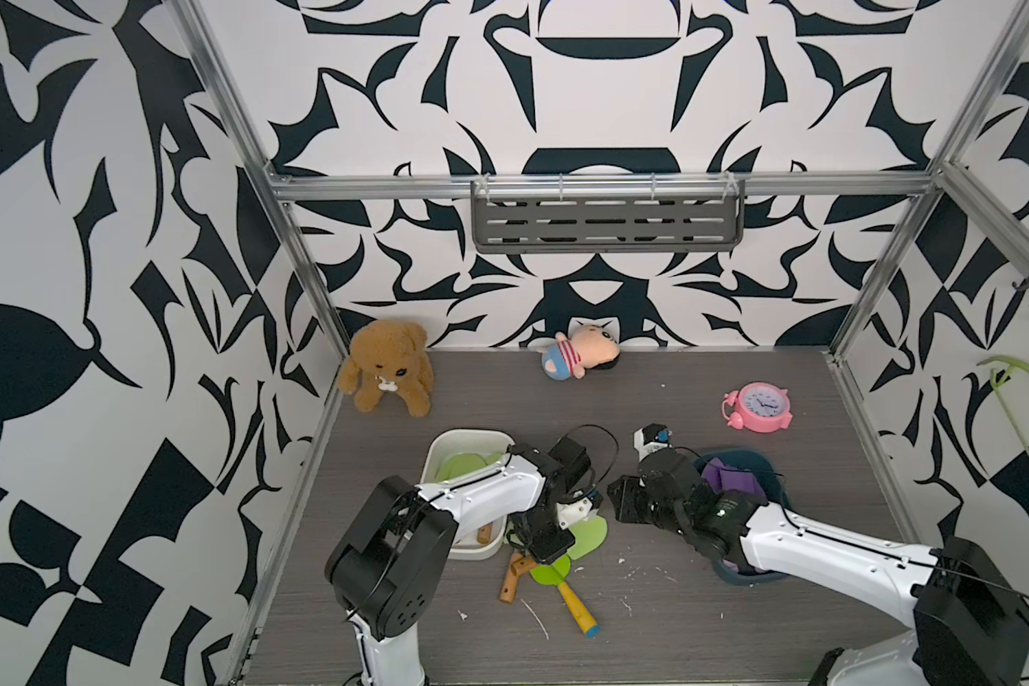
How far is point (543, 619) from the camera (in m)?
0.851
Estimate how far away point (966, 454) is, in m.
0.887
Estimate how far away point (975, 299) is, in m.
0.869
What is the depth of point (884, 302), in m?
1.118
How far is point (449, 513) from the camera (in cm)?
51.3
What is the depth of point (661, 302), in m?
1.171
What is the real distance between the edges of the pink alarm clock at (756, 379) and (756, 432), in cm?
11.3
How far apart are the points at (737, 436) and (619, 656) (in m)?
0.508
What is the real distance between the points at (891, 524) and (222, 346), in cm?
120.7
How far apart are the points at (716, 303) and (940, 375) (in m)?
0.452
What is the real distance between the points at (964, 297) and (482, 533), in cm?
89.7
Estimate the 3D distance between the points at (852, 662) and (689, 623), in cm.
27.3
